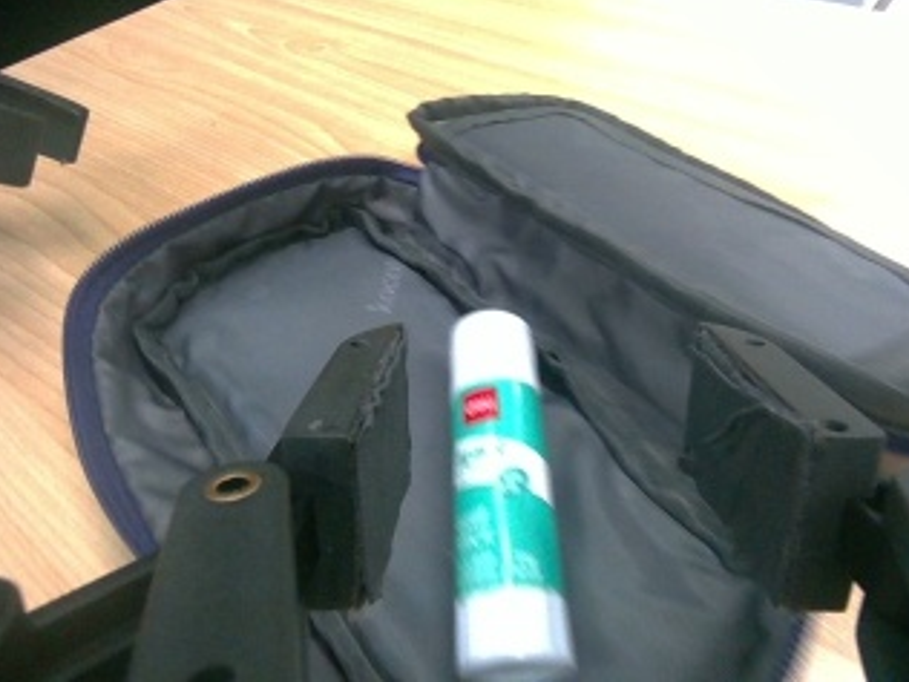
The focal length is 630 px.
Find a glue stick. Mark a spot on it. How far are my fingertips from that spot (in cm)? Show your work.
Where the fingertips would meet: pixel (545, 384), depth ≈ 11.2 cm
Glue stick: pixel (513, 617), depth ≈ 13.1 cm
Forward = object depth - fingertip depth = 13.1 - 11.2 = 1.9 cm
Right of the fingertips ≈ -0.5 cm
Down from the fingertips ≈ 5.0 cm
Straight-line distance = √(forward² + right² + down²) = √(1.9² + (-0.5)² + 5.0²) = 5.4 cm
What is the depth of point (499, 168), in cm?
22.4
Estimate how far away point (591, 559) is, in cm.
16.0
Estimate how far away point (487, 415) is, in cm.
16.3
